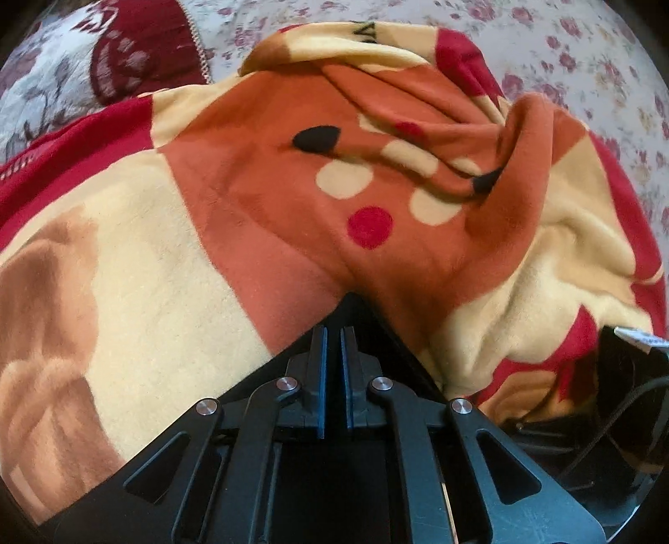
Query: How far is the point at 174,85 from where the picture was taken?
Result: 20.1 cm
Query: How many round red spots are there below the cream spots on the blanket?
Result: One
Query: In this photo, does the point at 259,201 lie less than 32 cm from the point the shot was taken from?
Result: Yes
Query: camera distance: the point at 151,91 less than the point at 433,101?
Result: No
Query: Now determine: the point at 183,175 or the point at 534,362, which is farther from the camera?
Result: The point at 183,175
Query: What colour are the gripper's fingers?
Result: Black
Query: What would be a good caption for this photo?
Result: A black gripper reaches toward a crumpled, colourful fleece blanket lying on floral fabric.
